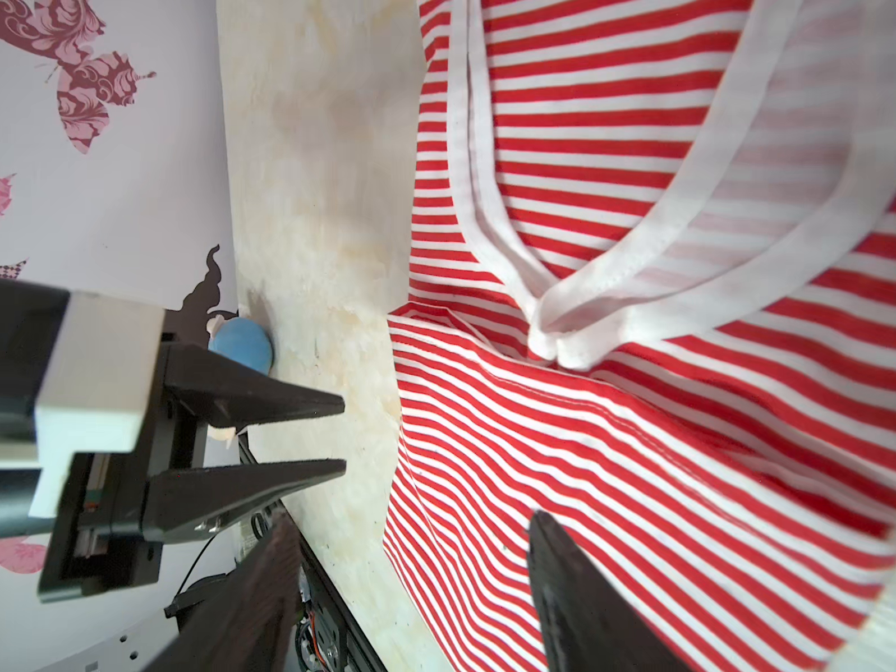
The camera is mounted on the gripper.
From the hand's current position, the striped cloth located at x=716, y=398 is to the right.
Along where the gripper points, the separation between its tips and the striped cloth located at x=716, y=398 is 1.6 inches.
